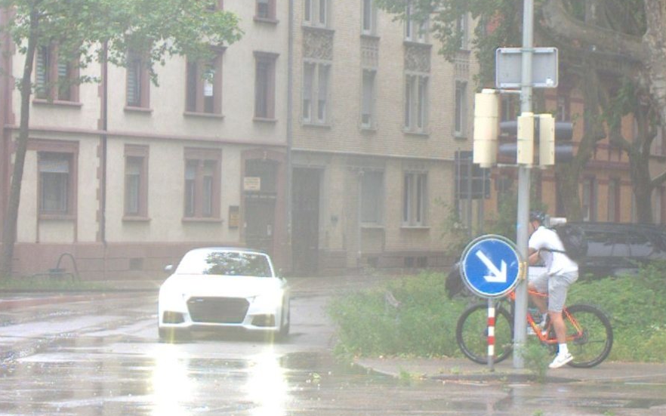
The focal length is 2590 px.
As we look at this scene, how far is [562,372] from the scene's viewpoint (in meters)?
27.4

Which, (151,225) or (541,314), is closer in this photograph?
(541,314)

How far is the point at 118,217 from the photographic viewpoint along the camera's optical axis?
252ft

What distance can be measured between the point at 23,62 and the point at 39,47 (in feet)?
2.61

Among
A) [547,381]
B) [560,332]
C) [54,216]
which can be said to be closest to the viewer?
[547,381]

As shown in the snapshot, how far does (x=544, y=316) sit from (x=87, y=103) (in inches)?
1833

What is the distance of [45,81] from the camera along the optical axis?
67.3m

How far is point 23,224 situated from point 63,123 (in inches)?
133

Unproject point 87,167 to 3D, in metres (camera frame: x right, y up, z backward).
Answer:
(-7.20, 1.17, -75.92)

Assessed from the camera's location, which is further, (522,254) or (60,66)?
(60,66)

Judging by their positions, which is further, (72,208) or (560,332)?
(72,208)

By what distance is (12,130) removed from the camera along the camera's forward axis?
72.3 m

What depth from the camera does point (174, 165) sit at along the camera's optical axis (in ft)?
262

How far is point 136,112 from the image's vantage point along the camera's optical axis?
77725mm

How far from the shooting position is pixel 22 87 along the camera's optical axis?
238ft

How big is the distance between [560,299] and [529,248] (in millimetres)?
3167

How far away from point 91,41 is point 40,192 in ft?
18.7

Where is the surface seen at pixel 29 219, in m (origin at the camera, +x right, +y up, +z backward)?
(-7.95, -0.29, -67.44)

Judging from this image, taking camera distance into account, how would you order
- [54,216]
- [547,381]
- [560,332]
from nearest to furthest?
[547,381]
[560,332]
[54,216]

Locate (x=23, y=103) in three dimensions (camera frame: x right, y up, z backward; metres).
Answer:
(-8.73, 2.93, -72.70)

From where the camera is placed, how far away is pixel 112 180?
76468 millimetres

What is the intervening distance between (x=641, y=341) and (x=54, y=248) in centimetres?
4278

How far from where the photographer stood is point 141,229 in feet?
257
